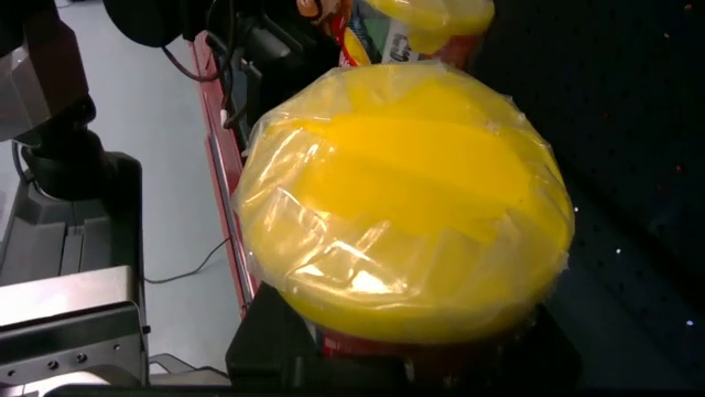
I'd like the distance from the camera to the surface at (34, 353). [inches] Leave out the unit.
14.9
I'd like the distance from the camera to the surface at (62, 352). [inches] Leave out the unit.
15.2
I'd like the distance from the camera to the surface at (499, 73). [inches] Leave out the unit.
16.3
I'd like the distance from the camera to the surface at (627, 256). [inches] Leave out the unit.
12.4
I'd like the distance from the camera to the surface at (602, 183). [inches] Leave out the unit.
13.0
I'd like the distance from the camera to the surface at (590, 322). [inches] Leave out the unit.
12.2
